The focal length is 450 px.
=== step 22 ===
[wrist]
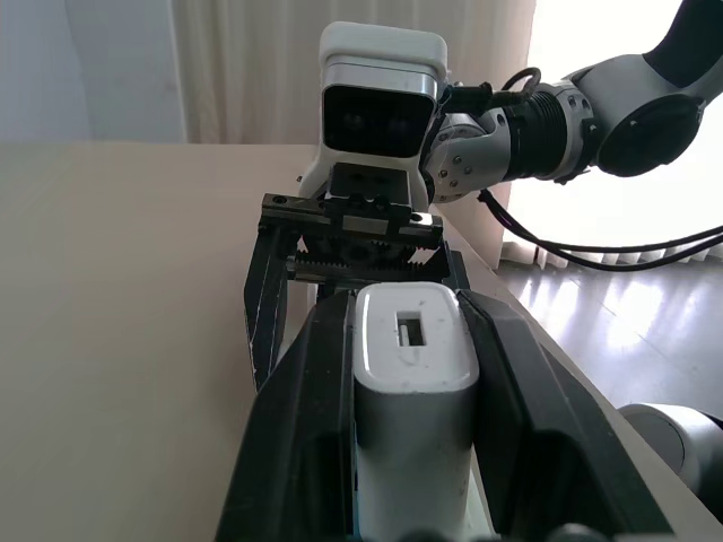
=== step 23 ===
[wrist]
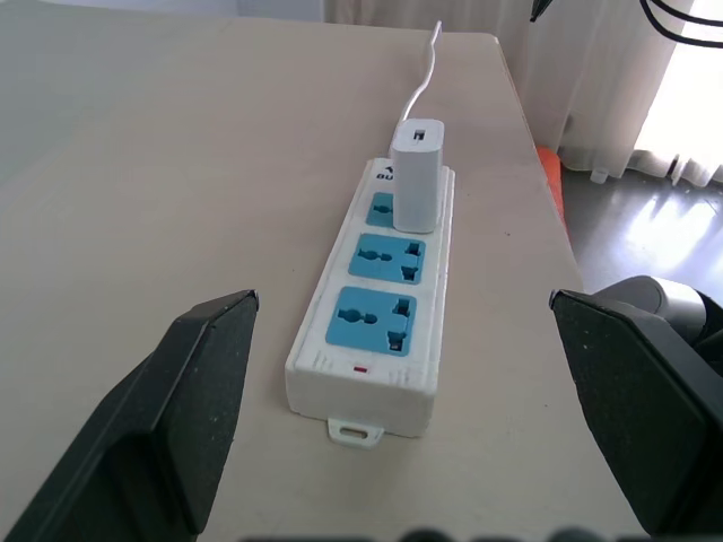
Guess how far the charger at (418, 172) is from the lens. About 8 inches
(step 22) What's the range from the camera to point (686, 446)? About 12 inches
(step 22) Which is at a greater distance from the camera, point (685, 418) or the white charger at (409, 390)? Point (685, 418)
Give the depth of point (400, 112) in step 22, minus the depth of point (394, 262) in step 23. -2 inches
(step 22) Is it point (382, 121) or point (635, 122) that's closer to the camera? Point (382, 121)
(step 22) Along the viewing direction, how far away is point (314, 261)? About 8 inches
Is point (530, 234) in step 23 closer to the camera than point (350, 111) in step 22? Nope
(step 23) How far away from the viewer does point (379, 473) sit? About 6 inches
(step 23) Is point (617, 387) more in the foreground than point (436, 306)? Yep
